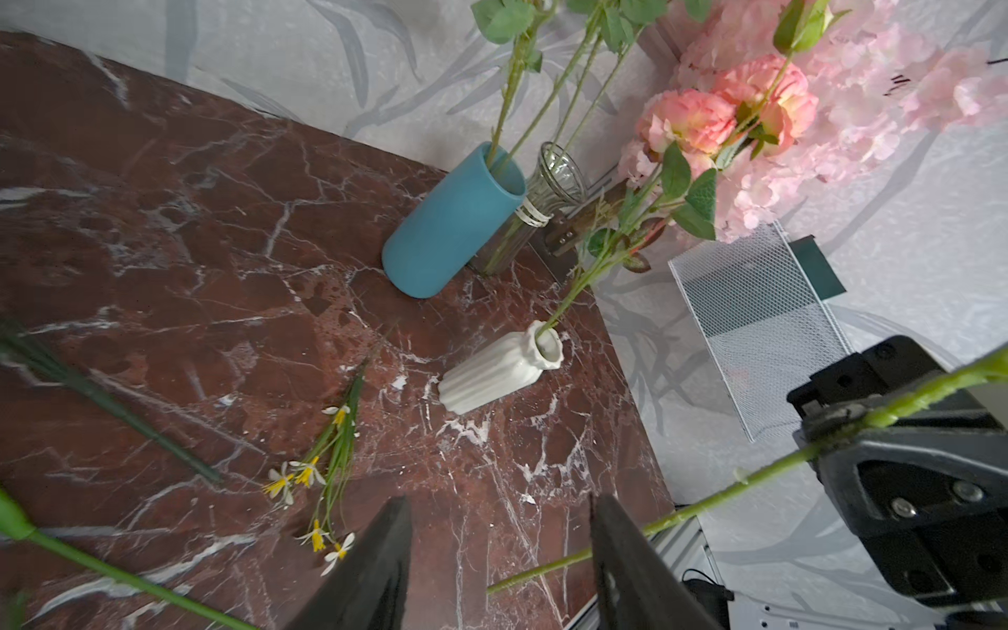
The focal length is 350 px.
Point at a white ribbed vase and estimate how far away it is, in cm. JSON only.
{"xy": [509, 364], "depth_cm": 38.4}
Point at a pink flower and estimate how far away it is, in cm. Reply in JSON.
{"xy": [691, 116], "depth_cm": 25.9}
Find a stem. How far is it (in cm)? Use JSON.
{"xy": [92, 565], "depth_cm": 24.0}
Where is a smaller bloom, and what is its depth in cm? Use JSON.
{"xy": [278, 486], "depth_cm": 31.7}
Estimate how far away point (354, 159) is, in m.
0.543
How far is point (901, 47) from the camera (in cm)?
33.8
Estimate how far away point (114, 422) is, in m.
0.276
